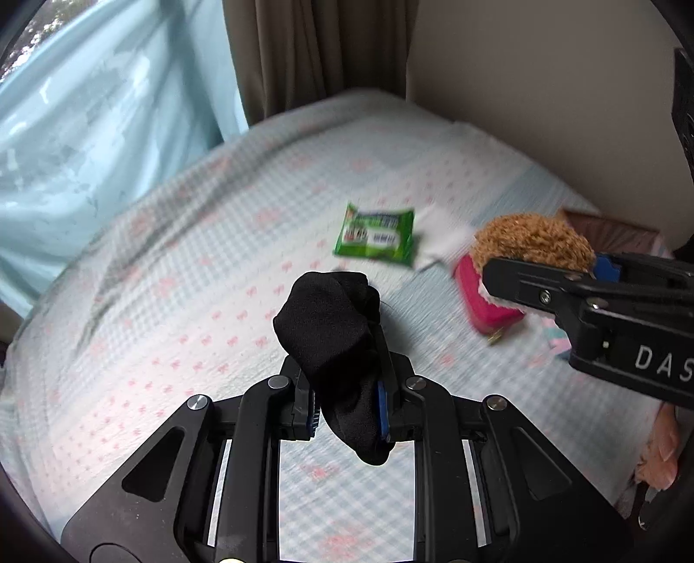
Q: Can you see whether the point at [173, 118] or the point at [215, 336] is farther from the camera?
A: point at [173, 118]
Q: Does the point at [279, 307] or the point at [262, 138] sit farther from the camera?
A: point at [262, 138]
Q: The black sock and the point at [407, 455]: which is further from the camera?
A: point at [407, 455]
